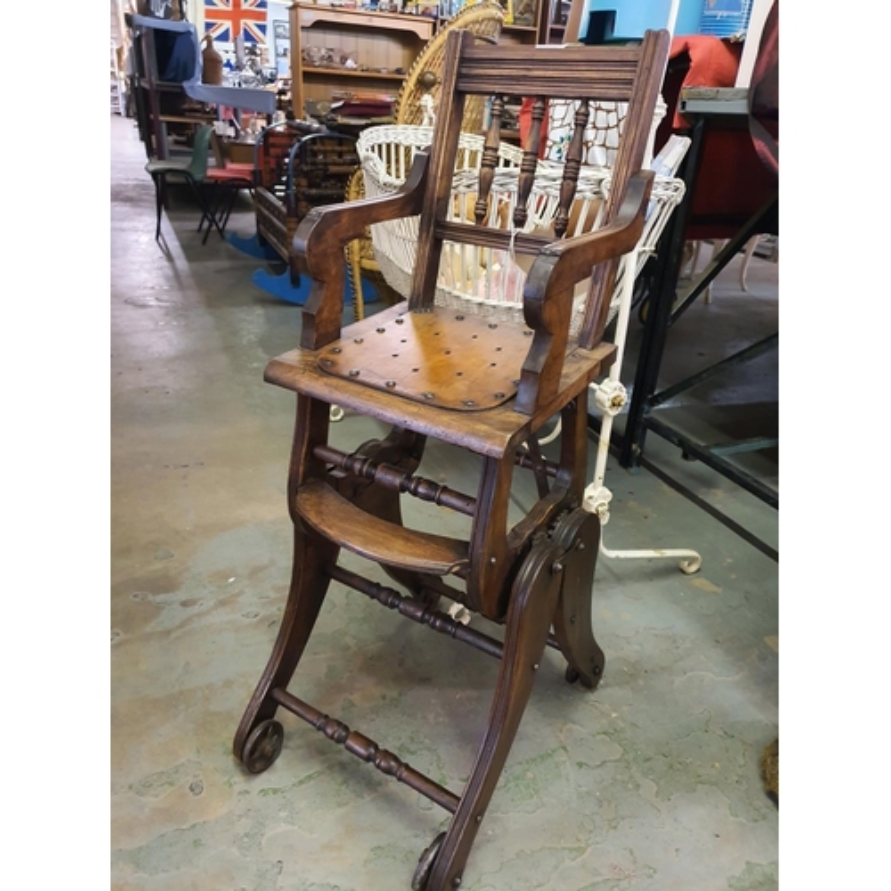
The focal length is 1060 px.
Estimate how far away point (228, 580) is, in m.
1.913
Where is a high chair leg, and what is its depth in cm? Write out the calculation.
Location: (286, 651)
Edges: (248, 768), (321, 537)
Apparent size = √((321 - 248)² + (768 - 537)²) = 242 px
Actual size ≈ 35.4 cm
Depth = focal length · actual size / apparent size = 1060 · 35.4 / 242 = 155.1 cm
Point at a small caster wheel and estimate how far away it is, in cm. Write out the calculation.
Location: (262, 745)
Edges: (250, 770), (277, 722)
Apparent size = √((277 - 250)² + (770 - 722)²) = 55 px
Actual size ≈ 8.0 cm
Depth = focal length · actual size / apparent size = 1060 · 8.0 / 55 = 154.2 cm
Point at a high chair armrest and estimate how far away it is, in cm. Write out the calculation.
Location: (562, 286)
Edges: (517, 408), (638, 171)
Apparent size = √((638 - 517)² + (408 - 171)²) = 266 px
Actual size ≈ 31.9 cm
Depth = focal length · actual size / apparent size = 1060 · 31.9 / 266 = 127.1 cm
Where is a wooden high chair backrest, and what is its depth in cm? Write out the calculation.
Location: (537, 84)
Edges: (430, 309), (651, 31)
Apparent size = √((651 - 430)² + (309 - 31)²) = 355 px
Actual size ≈ 48.9 cm
Depth = focal length · actual size / apparent size = 1060 · 48.9 / 355 = 146.0 cm
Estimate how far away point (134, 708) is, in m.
1.621
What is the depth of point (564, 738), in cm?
162.5
